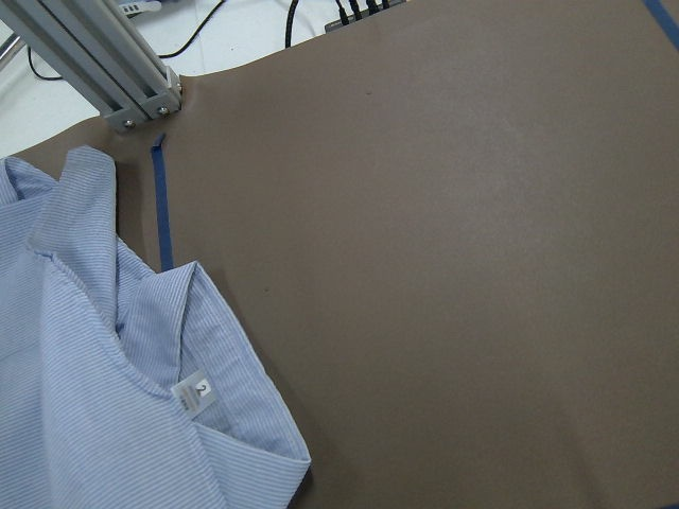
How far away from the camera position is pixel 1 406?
0.364 metres

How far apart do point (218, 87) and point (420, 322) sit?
27.4 centimetres

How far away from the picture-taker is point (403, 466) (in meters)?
0.281

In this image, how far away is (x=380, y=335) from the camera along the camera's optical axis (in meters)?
0.313

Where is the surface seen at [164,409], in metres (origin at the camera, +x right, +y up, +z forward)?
(-0.114, -0.102, 0.318)

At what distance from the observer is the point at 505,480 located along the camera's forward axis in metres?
0.265

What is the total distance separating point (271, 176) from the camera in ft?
1.249

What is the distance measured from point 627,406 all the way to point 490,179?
0.160m

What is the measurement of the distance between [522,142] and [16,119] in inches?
25.51

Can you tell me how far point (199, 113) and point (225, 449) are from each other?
10.81 inches

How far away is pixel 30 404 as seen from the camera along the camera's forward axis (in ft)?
1.180

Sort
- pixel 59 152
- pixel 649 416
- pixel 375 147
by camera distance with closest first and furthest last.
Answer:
pixel 649 416, pixel 375 147, pixel 59 152

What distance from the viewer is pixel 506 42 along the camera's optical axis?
0.374 meters

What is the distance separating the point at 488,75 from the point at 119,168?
12.36 inches

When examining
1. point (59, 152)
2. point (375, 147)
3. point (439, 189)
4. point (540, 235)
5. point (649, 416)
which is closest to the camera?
point (649, 416)

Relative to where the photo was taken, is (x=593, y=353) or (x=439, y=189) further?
(x=439, y=189)

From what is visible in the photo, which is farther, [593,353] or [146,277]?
[146,277]

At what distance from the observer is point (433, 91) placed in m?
0.374

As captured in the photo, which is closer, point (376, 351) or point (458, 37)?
point (376, 351)

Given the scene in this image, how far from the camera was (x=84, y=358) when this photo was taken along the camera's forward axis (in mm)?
341

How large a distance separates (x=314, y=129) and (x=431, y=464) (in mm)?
254

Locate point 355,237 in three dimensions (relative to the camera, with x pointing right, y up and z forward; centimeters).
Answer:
(1.1, 1.1, 34.3)

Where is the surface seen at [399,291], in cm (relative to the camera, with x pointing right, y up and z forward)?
(3.8, -2.5, 32.1)
